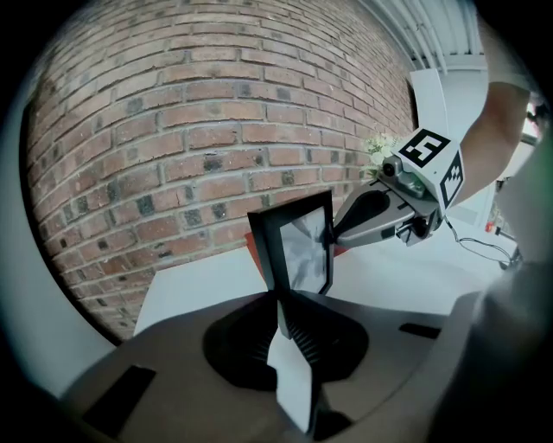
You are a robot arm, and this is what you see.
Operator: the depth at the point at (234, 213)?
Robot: ~32.2 cm.
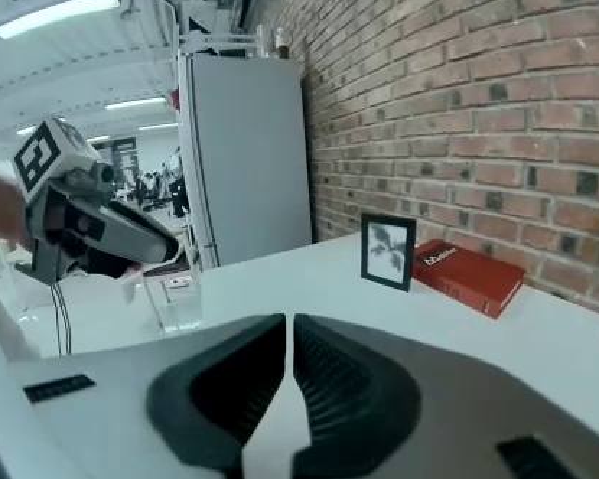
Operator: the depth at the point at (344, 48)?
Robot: ~64.7 cm.
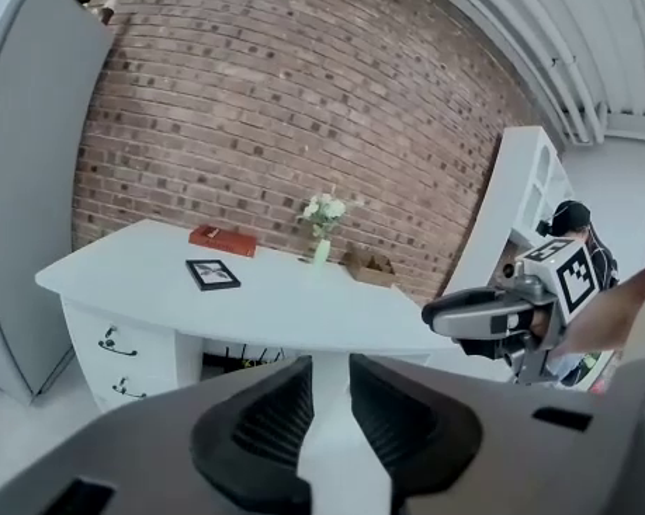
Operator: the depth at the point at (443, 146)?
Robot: ~100.8 cm.
